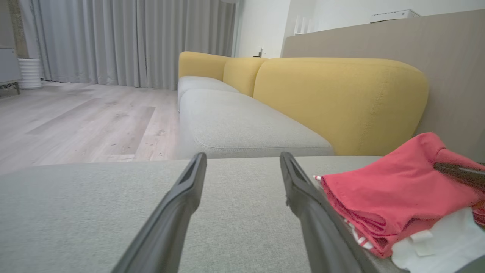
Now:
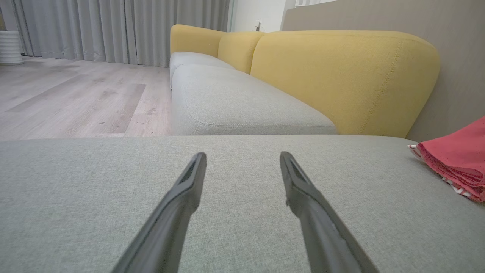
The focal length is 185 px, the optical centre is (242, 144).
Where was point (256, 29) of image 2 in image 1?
[258, 55]
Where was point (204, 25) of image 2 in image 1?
[210, 49]
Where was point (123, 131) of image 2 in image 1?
[133, 152]
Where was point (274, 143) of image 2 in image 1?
[270, 166]
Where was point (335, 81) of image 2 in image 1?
[331, 104]
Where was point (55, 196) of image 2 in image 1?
[88, 213]
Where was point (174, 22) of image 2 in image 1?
[182, 47]
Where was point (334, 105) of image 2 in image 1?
[331, 127]
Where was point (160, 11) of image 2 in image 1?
[169, 39]
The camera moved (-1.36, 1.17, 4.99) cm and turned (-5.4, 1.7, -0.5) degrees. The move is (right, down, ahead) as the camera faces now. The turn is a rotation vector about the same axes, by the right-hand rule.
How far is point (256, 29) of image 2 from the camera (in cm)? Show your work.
Same point in image 1: (258, 55)
Lens distortion: small
With the camera's turn undone = (258, 55) rotated by (5.4, -1.7, 0.5) degrees = (254, 33)
Parallax in y = 33 − 29 = 4 px, too small to triangulate
Estimated depth ≈ 211.3 cm
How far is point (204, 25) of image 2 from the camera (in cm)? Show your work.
Same point in image 1: (210, 49)
Lens distortion: small
With the camera's turn undone = (210, 49) rotated by (5.4, -1.7, 0.5) degrees = (203, 25)
Parallax in x = 203 − 204 = -1 px, too small to triangulate
Estimated depth ≈ 309.3 cm
